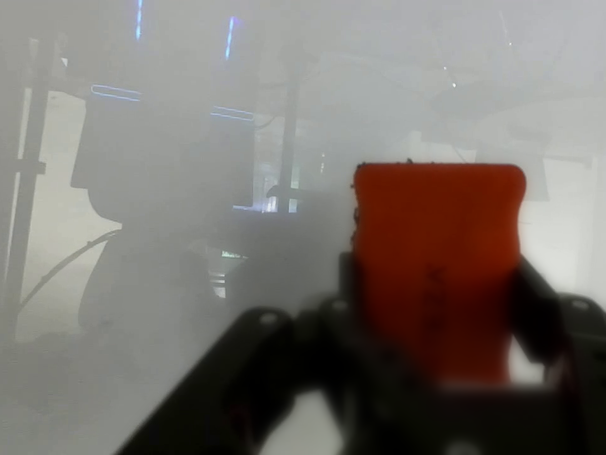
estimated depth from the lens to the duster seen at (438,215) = 5.9 inches.
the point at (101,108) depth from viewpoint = 9.7 inches.
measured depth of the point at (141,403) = 9.4 inches.
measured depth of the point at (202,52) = 10.3 inches.
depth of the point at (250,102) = 10.4 inches.
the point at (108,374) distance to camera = 9.3 inches.
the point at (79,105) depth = 9.6 inches.
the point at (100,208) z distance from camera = 9.5 inches.
